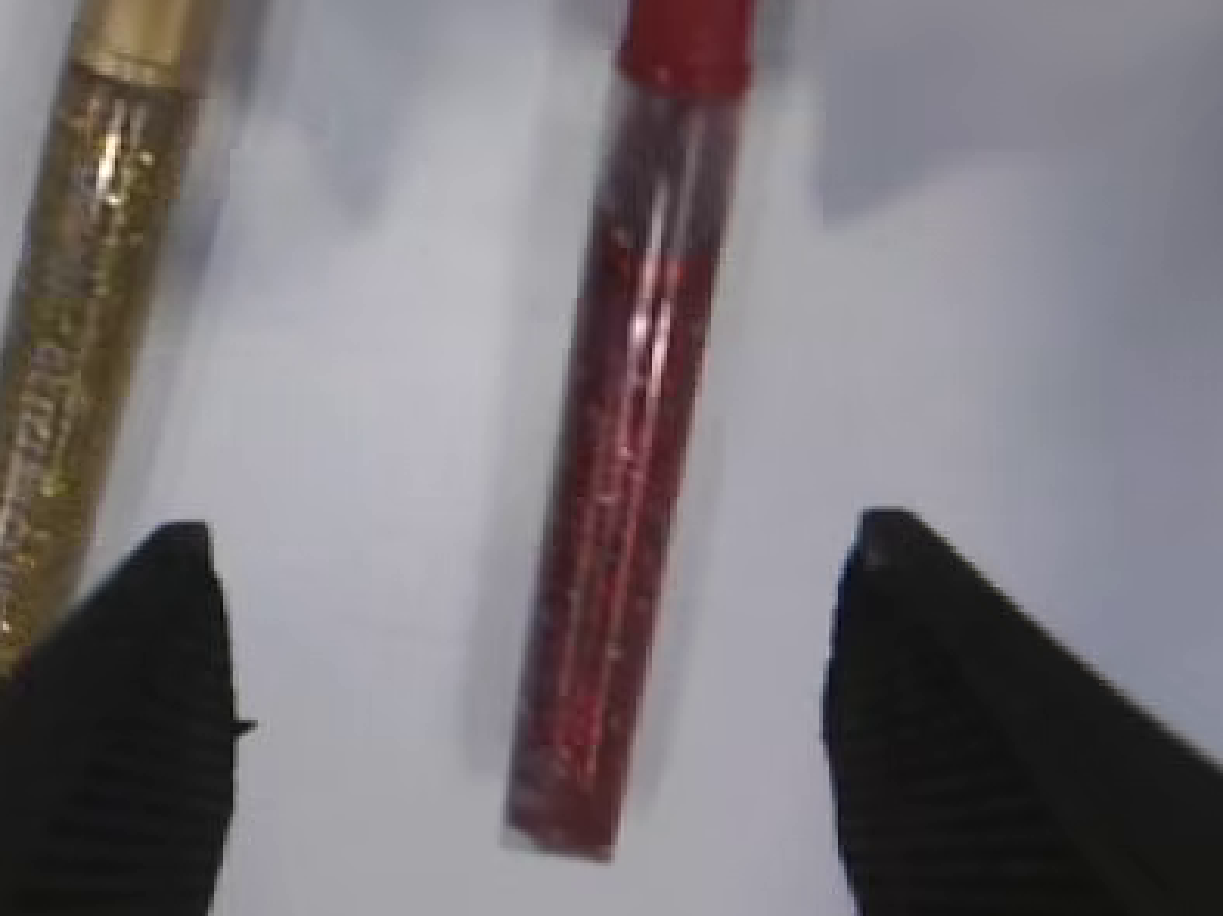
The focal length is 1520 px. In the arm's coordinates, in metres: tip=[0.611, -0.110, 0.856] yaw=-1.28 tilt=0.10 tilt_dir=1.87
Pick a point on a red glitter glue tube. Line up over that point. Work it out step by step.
Red glitter glue tube: pixel (634, 318)
Going straight down, the gripper lands at: (558, 272)
Error right in the picture: about 0.008 m
Error up in the picture: about 0.000 m
Picture right, in the arm's axes = (cos(yaw), sin(yaw)) = (cos(-1.28), sin(-1.28)) = (0.287, -0.958)
Picture up, in the arm's axes = (-sin(yaw), cos(yaw)) = (0.958, 0.287)
Move = error right * picture right + error up * picture up = 0.008 * (0.287, -0.958) + 0.000 * (0.958, 0.287) = (0.002, -0.008) m
Goal = tip + move = (0.611, -0.110) + (0.002, -0.008) = (0.613, -0.118) m
Length of the move = sqrt(0.002^2 + (-0.008)^2) = 0.008 m
Already lined up (within 0.02 m)? 0.008 < 0.02, so yes
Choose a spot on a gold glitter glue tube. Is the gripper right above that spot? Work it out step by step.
Gold glitter glue tube: pixel (94, 253)
Going straight down, the gripper lands at: (558, 272)
Error right in the picture: about -0.048 m
Error up in the picture: about 0.005 m
Picture right, in the arm's axes = (cos(yaw), sin(yaw)) = (cos(-1.28), sin(-1.28)) = (0.287, -0.958)
Picture up, in the arm's axes = (-sin(yaw), cos(yaw)) = (0.958, 0.287)
Move = error right * picture right + error up * picture up = -0.048 * (0.287, -0.958) + 0.005 * (0.958, 0.287) = (-0.009, 0.047) m
Goal = tip + move = (0.611, -0.110) + (-0.009, 0.047) = (0.602, -0.063) m
Length of the move = sqrt((-0.009)^2 + 0.047^2) = 0.048 m
Lined up (within 0.02 m)? 0.048 >= 0.02, so no
